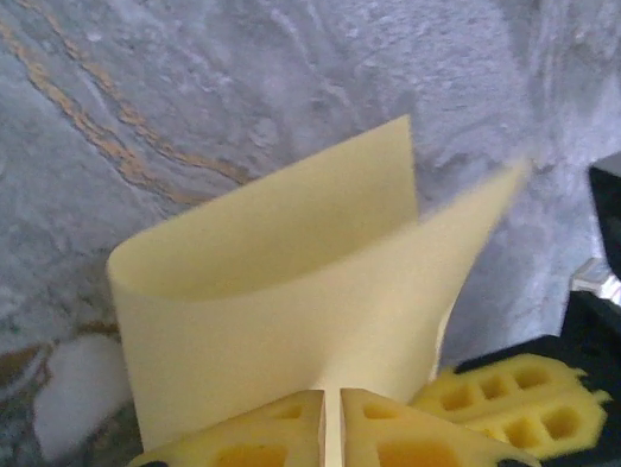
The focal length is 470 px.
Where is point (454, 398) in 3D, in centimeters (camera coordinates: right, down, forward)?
(4.6, 5.3, 14.7)

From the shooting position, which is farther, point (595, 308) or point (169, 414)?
point (595, 308)

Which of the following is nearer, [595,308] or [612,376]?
[612,376]

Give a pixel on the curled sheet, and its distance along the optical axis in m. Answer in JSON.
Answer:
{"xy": [283, 275], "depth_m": 0.100}

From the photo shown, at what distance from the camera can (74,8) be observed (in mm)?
64

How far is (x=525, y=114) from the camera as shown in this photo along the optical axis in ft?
0.621

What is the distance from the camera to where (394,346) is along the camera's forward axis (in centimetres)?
13.9

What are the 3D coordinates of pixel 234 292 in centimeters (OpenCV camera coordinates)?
(-1.5, 1.1, 9.0)

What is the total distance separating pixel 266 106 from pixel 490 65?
104 mm

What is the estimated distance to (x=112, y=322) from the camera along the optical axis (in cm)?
7.5

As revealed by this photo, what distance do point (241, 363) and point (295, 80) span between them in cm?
5.8

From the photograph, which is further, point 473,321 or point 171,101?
point 473,321

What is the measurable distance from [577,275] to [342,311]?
241 mm

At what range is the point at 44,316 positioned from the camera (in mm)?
68

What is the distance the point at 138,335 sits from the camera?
7.8 centimetres

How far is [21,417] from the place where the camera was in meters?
0.067

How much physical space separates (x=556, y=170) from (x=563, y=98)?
35 millimetres

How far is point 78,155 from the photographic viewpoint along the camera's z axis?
0.222 feet
